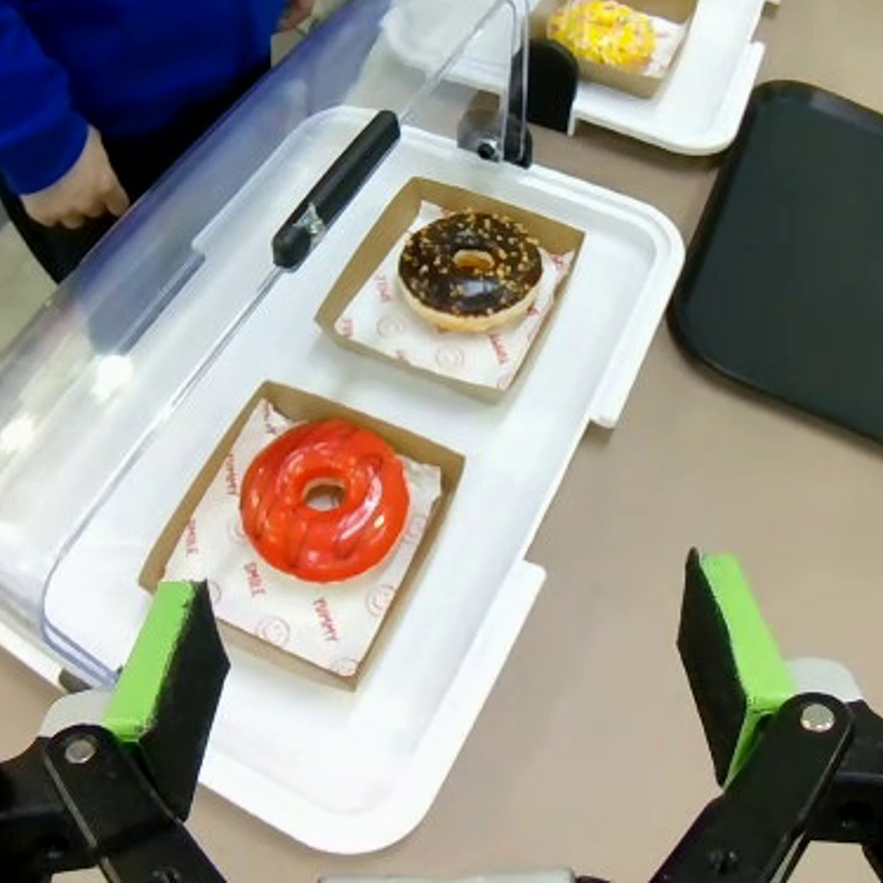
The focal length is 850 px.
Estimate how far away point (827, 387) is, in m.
0.514
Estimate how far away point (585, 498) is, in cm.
48.0
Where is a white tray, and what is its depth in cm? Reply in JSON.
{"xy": [340, 766], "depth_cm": 39.1}
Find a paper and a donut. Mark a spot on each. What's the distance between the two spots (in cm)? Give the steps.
Paper: at (328, 625), depth ≈ 43.8 cm
Donut: at (314, 542), depth ≈ 43.1 cm
Difference across the image ≈ 4.8 cm
Depth difference = 43.8 - 43.1 = 0.7 cm
Straight-line distance = √(difference across the image² + depth difference²) = √(4.8² + 0.7²) = 4.9 cm
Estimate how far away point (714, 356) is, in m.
0.528
